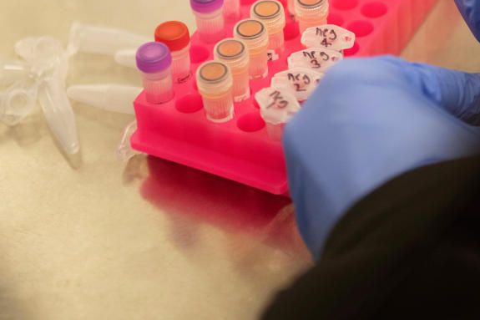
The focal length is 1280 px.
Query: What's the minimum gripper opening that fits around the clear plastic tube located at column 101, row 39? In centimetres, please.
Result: About 1.4 cm.
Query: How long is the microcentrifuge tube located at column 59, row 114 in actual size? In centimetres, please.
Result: 3.7 cm end to end.
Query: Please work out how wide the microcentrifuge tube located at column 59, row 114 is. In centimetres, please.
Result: I'd say 1.3 cm.
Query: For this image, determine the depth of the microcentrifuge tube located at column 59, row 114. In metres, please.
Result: Maybe 0.604 m.
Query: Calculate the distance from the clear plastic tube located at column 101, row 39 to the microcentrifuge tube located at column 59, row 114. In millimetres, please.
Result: Approximately 54 mm.
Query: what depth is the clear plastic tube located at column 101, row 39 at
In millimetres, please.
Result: 644 mm, roughly.
